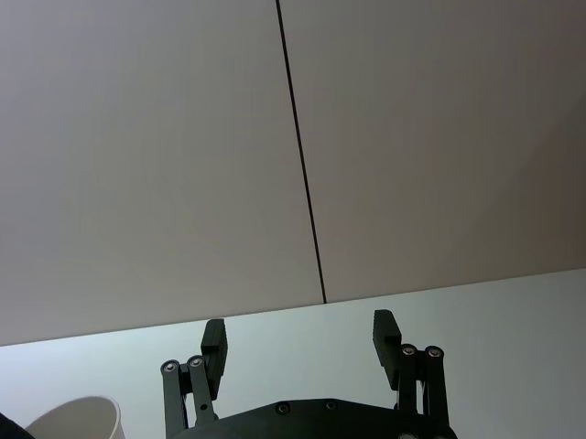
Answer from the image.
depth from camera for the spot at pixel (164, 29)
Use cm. About 43.8 cm.
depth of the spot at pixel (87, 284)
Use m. 0.571 m from the camera.
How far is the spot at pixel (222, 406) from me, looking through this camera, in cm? The camera is 42.7 cm from the spot at pixel (222, 406).
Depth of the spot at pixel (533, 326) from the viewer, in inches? 18.2 in.
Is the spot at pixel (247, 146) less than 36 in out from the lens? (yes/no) Yes
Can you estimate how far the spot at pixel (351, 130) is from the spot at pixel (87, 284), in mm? Looks like 471 mm.
